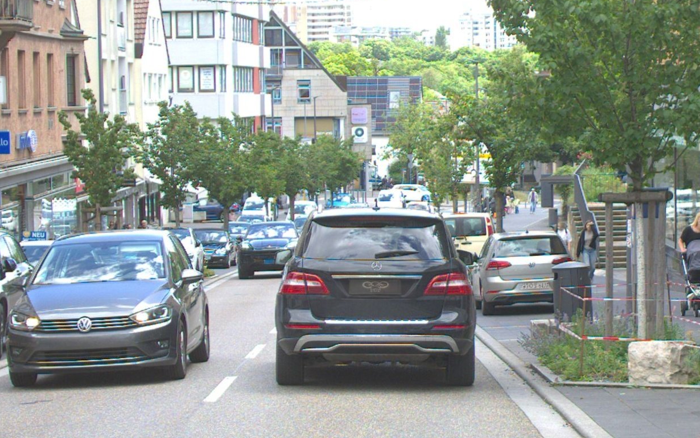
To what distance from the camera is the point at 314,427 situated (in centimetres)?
1487

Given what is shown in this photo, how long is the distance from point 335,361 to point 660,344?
3069mm

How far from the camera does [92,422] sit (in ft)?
51.0

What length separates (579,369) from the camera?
63.7ft

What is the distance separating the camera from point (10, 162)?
48.1m

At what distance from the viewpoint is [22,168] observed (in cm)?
4864

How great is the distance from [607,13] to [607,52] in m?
1.37

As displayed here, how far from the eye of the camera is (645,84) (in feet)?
62.5

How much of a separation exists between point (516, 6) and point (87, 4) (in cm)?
4385

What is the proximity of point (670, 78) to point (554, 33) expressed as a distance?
1.23 m

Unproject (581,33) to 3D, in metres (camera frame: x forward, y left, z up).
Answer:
(19.69, -2.35, 1.87)

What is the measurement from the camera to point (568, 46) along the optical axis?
19024 mm

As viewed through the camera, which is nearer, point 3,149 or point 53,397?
point 53,397

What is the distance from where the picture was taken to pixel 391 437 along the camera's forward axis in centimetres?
1426

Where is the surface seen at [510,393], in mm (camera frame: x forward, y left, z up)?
(18007, -1485, -1608)

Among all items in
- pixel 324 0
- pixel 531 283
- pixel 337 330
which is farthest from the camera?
pixel 324 0

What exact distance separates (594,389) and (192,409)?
156 inches

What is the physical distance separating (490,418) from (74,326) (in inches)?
218

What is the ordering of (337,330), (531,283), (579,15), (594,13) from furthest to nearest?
1. (531,283)
2. (579,15)
3. (594,13)
4. (337,330)

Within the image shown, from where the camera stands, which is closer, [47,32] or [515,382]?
[515,382]

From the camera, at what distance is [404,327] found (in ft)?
57.8

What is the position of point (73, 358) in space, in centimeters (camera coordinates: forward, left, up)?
(1949, 275, -138)
